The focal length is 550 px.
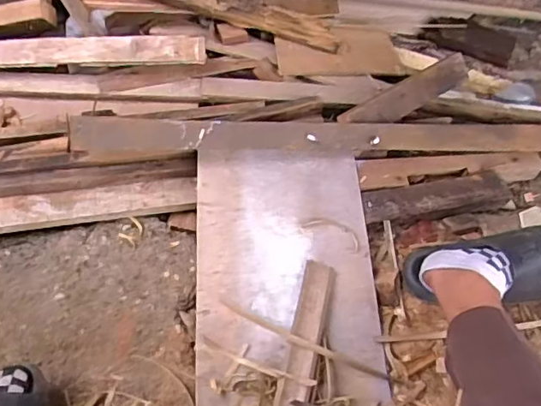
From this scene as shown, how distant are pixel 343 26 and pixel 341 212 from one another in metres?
0.485

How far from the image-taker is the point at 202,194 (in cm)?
91.9

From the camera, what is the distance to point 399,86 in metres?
1.035

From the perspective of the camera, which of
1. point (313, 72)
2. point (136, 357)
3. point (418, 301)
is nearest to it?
point (136, 357)

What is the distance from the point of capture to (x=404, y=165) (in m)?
1.013

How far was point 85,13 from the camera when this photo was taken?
108.2 centimetres

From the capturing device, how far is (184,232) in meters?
0.955

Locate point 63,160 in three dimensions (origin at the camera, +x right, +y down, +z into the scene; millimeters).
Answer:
(-351, -72, 936)

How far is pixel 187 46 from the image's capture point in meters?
1.048

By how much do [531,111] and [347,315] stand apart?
1.871ft

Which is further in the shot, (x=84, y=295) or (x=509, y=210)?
(x=509, y=210)

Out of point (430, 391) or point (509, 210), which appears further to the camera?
point (509, 210)

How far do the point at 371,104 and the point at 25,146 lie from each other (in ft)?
2.024

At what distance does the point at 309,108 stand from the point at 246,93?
129 millimetres

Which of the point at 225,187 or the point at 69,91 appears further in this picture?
the point at 69,91

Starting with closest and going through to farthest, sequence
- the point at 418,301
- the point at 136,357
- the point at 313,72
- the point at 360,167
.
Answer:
the point at 136,357 < the point at 418,301 < the point at 360,167 < the point at 313,72

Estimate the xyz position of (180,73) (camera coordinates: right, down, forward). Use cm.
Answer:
(-17.9, -25.8, 109.9)

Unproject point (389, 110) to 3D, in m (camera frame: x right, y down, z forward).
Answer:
(0.216, -0.167, 1.010)

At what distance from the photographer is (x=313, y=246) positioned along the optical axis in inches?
35.03

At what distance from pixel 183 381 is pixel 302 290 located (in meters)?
0.220

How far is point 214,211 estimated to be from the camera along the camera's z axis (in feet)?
2.976

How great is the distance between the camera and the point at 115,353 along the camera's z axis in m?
0.823

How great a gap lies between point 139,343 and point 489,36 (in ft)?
3.094
